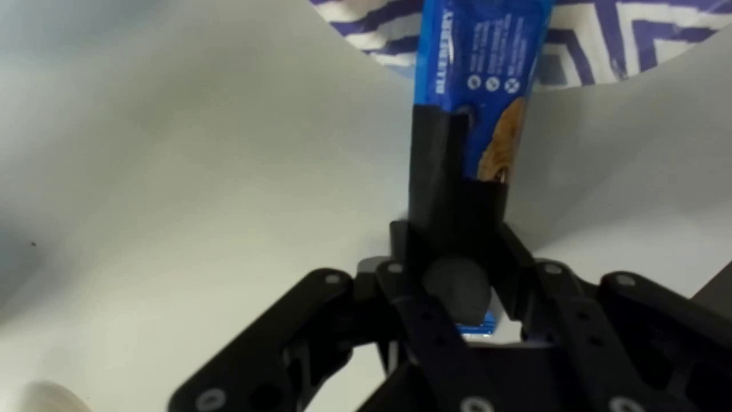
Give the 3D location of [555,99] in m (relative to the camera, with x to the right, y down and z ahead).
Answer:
(0.070, -0.041, 0.158)

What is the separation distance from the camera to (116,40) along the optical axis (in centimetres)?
15.3

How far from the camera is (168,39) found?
152 millimetres

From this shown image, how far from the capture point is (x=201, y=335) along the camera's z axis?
0.580ft

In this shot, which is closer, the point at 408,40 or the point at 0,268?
the point at 408,40

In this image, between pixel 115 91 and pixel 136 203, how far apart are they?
1.68 inches

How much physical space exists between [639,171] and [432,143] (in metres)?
0.091

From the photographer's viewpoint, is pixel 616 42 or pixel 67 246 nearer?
pixel 616 42

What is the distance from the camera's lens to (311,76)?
15.5 centimetres

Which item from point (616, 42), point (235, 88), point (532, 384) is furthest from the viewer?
point (235, 88)

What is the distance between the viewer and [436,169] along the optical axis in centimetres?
13.4

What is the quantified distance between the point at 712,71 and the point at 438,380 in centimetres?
16.3

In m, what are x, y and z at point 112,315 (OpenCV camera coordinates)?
(-0.106, 0.045, 0.174)

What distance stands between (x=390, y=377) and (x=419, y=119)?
79 mm

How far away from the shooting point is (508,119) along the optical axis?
12.9 centimetres

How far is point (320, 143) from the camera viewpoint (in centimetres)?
16.0

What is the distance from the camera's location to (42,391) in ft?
0.594

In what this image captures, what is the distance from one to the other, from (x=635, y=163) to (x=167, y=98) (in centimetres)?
18.0

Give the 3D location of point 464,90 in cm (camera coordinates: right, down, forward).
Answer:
(2.9, -3.5, 12.6)

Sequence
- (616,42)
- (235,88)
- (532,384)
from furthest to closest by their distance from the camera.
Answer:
(235,88)
(616,42)
(532,384)

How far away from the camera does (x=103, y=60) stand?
15.4 cm

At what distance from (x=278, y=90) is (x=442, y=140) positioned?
66 millimetres

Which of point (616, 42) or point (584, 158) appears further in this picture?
point (584, 158)
